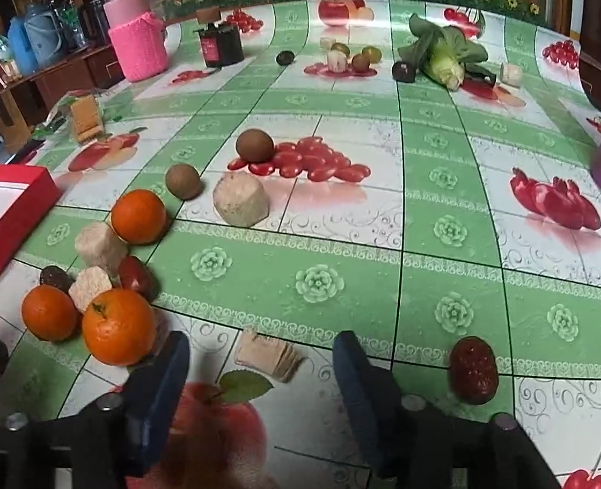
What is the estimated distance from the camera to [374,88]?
0.312 meters

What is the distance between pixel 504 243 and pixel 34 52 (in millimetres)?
1832

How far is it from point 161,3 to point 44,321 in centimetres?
150.0

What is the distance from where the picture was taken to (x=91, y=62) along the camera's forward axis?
107.2 centimetres

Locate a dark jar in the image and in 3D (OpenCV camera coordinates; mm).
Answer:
[221, 44], at (-99, -273, 383)

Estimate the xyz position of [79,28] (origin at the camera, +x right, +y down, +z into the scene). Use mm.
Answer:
(-984, -1037, 1034)

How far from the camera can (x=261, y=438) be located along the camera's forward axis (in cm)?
10.7

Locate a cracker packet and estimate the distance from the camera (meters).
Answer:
[87, 117], 0.312 meters

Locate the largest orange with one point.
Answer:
(119, 326)

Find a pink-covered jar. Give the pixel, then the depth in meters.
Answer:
(138, 42), 0.378 meters

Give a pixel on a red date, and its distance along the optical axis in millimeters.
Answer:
[473, 371], 105 millimeters

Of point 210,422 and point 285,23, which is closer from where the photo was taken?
point 210,422

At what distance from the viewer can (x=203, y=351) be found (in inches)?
5.22

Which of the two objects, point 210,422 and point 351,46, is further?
point 351,46

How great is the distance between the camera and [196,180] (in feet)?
0.643

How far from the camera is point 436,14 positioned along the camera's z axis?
0.397m

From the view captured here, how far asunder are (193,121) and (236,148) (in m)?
0.099

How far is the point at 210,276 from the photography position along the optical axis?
162 millimetres

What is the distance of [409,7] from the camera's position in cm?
40.4

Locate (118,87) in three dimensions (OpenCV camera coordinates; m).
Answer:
(-0.282, -0.257, 0.428)

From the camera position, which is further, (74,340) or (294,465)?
(74,340)

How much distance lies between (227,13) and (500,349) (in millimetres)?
625
